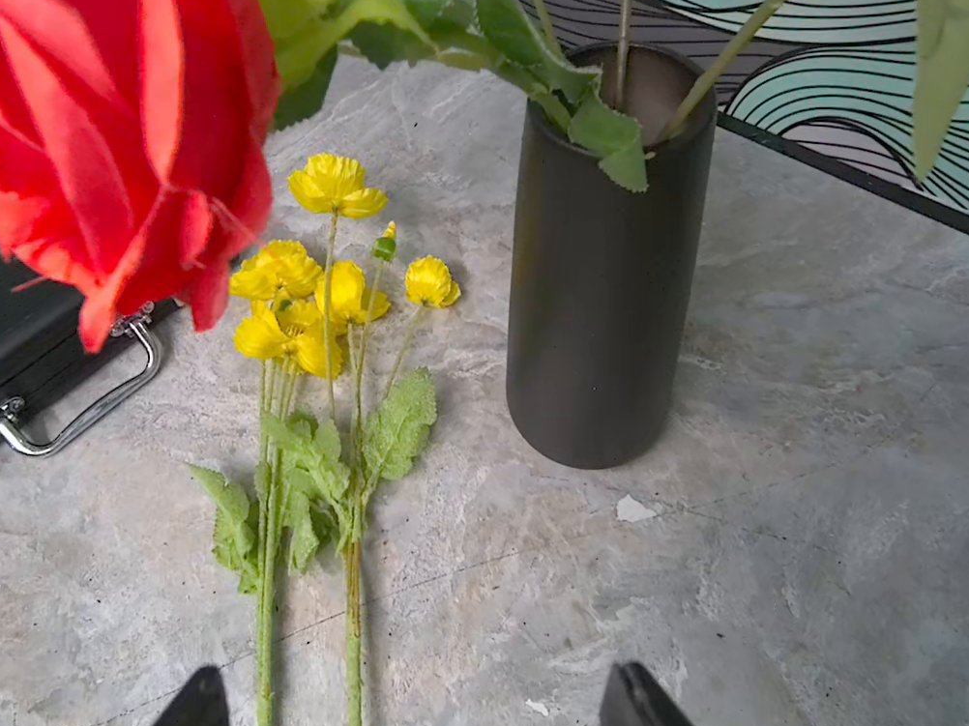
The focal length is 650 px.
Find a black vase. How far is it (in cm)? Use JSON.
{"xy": [602, 262], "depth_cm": 27.7}
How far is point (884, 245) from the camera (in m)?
0.462
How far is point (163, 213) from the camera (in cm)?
8.6
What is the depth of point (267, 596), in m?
0.365
